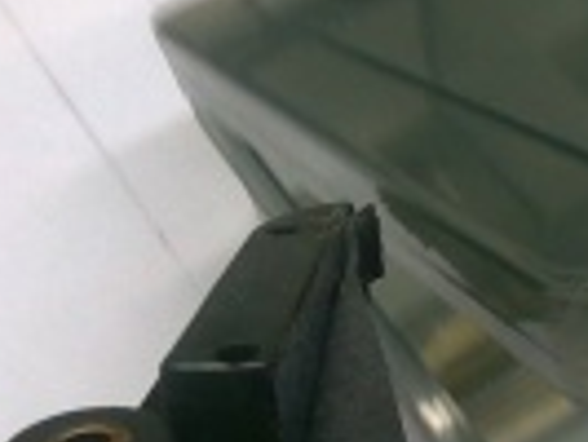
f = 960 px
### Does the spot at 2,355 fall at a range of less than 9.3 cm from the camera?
No

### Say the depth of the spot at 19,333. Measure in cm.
About 20.3 cm

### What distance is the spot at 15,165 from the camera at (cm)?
About 22.8 cm

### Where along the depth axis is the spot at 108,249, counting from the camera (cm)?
About 21.1 cm

